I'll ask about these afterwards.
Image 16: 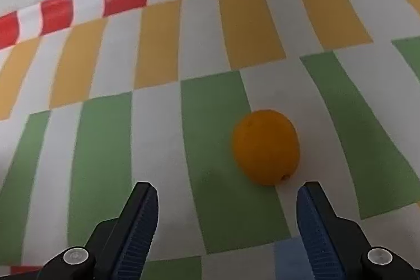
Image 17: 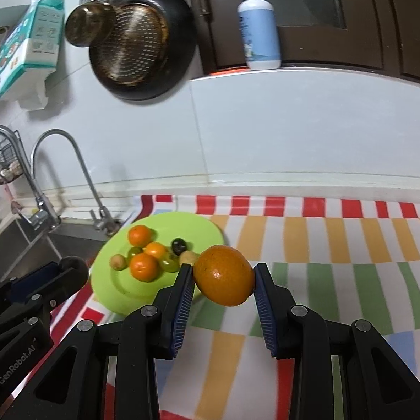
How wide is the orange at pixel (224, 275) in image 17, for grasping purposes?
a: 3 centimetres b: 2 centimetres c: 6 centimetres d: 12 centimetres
a
